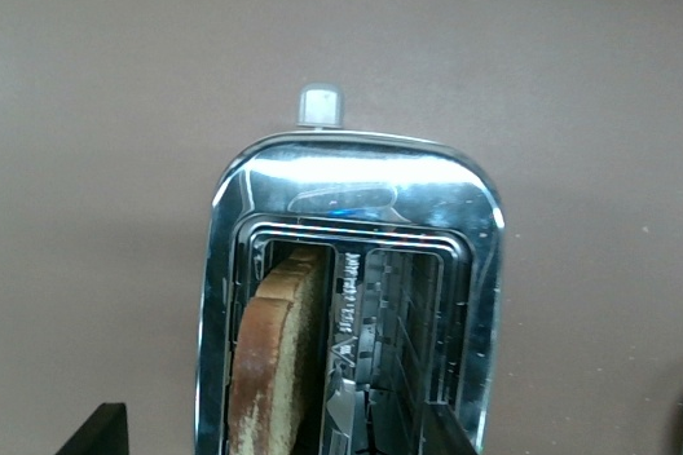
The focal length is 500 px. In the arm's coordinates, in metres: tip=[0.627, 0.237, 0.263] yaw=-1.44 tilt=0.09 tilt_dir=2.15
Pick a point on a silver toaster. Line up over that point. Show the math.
Silver toaster: at (402, 212)
Where the gripper would land: (302, 322)
Error right in the picture ~ 0.051 m
Error up in the picture ~ 0.056 m
Picture right, in the arm's axes = (cos(yaw), sin(yaw)) = (cos(-1.44), sin(-1.44)) = (0.130, -0.991)
Picture up, in the arm's axes = (-sin(yaw), cos(yaw)) = (0.991, 0.130)
Move = error right * picture right + error up * picture up = 0.051 * (0.130, -0.991) + 0.056 * (0.991, 0.130) = (0.062, -0.043) m
Target = tip + move = (0.627, 0.237) + (0.062, -0.043) = (0.689, 0.194) m
Distance to move = sqrt(0.062**2 + (-0.043)**2) = 0.075 m
Lined up to begin with (within 0.02 m)? 0.075 >= 0.02, so no
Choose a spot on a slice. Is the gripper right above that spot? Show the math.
Slice: at (273, 366)
Where the gripper would land: (302, 322)
Error right in the picture ~ -0.008 m
Error up in the picture ~ -0.004 m
Picture right, in the arm's axes = (cos(yaw), sin(yaw)) = (cos(-1.44), sin(-1.44)) = (0.130, -0.991)
Picture up, in the arm's axes = (-sin(yaw), cos(yaw)) = (0.991, 0.130)
Move = error right * picture right + error up * picture up = -0.008 * (0.130, -0.991) + (-0.004) * (0.991, 0.130) = (-0.005, 0.007) m
Target = tip + move = (0.627, 0.237) + (-0.005, 0.007) = (0.622, 0.244) m
Distance to move = sqrt((-0.005)**2 + 0.007**2) = 0.009 m
Lined up (within 0.02 m)? 0.009 < 0.02, so yes
